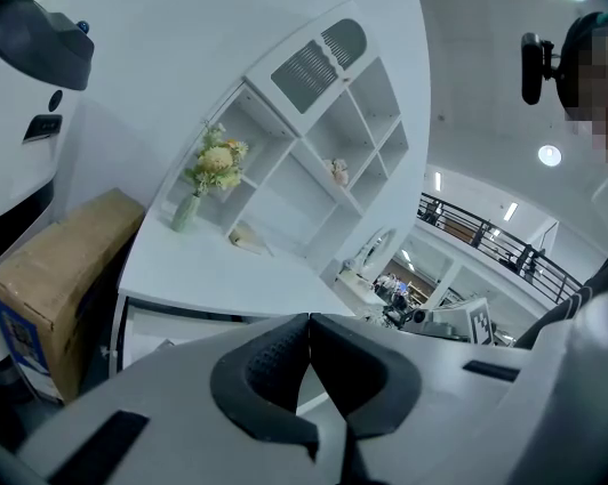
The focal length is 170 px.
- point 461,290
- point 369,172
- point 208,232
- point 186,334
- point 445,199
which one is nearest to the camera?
point 186,334

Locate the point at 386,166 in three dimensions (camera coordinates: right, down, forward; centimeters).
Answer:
(62.7, -57.6, 115.2)

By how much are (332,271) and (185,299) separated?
1530 millimetres

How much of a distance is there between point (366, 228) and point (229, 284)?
1.62 m

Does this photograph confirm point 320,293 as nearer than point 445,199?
Yes

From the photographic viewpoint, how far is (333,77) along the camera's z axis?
540mm

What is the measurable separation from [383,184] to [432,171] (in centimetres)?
478.7

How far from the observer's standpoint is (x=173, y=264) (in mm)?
370

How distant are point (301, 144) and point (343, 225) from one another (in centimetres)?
72.2

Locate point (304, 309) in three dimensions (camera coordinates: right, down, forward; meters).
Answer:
(0.001, 0.261, 0.646)

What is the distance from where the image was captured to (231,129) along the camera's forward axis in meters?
0.68

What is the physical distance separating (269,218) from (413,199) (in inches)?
84.44

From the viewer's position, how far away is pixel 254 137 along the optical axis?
0.75m

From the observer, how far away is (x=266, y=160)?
69.6 centimetres

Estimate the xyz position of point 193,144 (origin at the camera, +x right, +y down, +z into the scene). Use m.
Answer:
(-0.361, -0.314, 0.457)

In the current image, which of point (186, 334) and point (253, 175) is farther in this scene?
point (253, 175)

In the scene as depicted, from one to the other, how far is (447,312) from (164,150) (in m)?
1.02

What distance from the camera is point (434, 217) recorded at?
4423 millimetres

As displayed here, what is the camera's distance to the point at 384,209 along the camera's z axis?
182.1 centimetres

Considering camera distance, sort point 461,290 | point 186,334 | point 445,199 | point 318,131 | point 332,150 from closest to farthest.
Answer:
point 186,334 < point 318,131 < point 332,150 < point 461,290 < point 445,199

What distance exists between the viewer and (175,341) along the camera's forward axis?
35.2cm

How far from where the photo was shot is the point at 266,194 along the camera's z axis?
3.229 feet

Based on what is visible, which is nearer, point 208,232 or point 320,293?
point 208,232
